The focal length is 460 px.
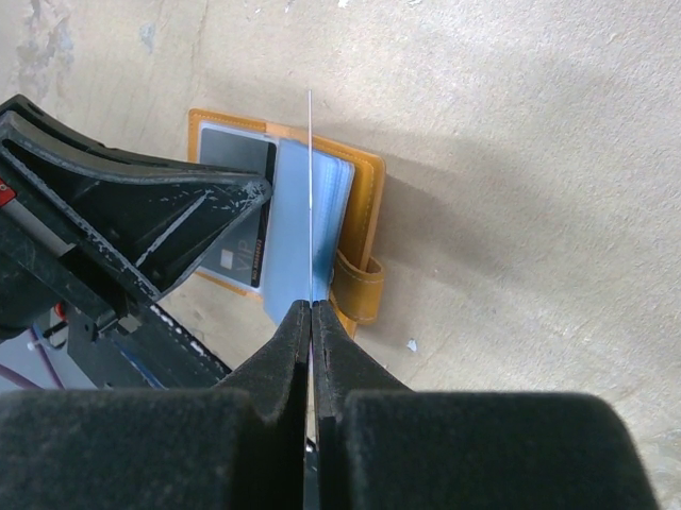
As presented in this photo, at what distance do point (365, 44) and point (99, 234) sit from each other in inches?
5.65

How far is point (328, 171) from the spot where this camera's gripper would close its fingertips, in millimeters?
66

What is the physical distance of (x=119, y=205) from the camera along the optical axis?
0.196 m

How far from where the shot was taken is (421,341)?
0.222m

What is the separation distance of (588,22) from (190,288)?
265mm

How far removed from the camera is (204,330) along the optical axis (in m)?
0.319

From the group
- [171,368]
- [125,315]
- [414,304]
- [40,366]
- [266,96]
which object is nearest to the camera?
[125,315]

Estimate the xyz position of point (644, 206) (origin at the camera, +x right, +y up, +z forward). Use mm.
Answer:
(104, 17, 163)

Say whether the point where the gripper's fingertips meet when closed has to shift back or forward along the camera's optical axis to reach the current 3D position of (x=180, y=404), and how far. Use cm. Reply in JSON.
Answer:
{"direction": "back", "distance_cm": 11.6}

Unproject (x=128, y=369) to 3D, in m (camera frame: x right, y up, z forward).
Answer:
(-0.177, -0.095, 0.374)

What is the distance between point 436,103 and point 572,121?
0.053 m

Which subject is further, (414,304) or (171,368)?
(171,368)

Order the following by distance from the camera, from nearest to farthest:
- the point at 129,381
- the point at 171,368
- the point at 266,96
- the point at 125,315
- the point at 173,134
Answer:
the point at 125,315, the point at 266,96, the point at 173,134, the point at 171,368, the point at 129,381

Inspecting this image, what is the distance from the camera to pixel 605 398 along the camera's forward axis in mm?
181

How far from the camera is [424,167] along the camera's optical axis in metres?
0.205

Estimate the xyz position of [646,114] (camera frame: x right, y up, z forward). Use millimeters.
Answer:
(101, 47, 158)

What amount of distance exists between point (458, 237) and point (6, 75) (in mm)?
448

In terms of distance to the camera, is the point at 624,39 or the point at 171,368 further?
the point at 171,368

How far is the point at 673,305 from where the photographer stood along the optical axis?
0.164m

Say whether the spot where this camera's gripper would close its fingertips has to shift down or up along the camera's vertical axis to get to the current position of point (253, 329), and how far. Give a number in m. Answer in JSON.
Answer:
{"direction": "down", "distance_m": 0.030}

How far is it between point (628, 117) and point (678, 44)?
2.4 centimetres

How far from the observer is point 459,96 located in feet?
0.625

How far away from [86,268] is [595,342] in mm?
209

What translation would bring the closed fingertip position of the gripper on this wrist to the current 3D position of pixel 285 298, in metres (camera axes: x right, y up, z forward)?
(-0.019, -0.004, 0.088)

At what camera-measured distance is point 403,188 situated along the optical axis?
0.696 feet

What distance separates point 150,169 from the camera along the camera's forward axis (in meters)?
0.205

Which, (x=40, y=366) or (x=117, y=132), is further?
(x=40, y=366)
